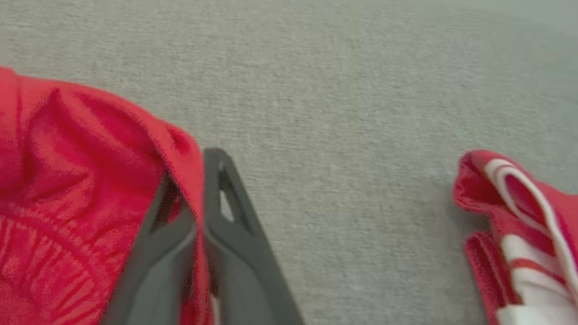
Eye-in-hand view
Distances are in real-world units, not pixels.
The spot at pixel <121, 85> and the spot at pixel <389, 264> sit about 5 in from each other.
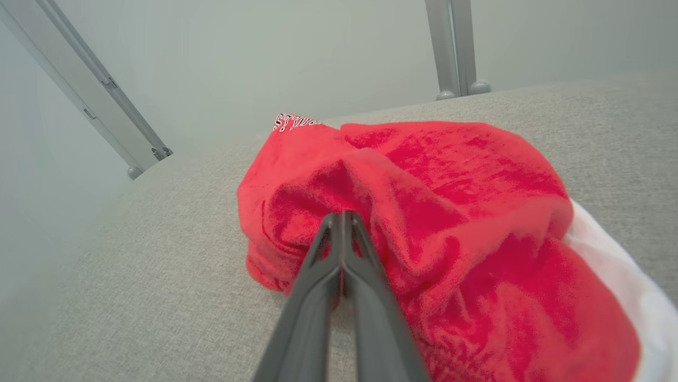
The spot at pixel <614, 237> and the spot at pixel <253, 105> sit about 33 in from each other.
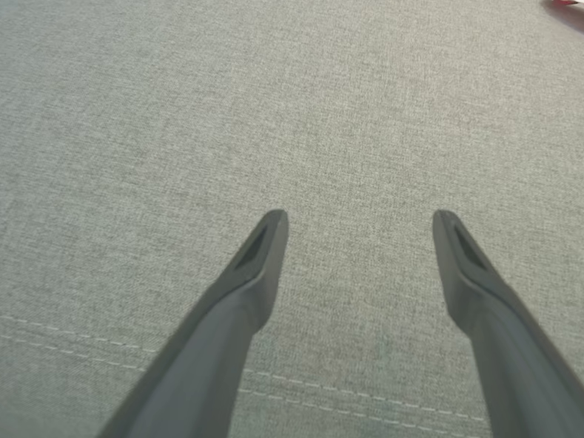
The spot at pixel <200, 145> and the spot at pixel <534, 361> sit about 7 in from each other.
